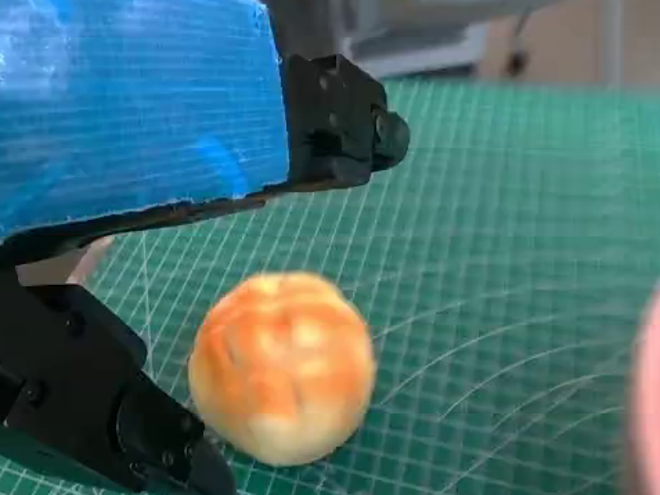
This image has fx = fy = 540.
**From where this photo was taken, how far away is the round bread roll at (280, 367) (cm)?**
~19.0 cm

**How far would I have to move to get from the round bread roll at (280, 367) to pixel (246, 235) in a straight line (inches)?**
~4.5 in

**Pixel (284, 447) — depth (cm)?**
~18.8 cm

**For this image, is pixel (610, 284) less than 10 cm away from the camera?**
nope

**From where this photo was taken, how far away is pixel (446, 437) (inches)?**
~8.2 in

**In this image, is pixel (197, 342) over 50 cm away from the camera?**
nope

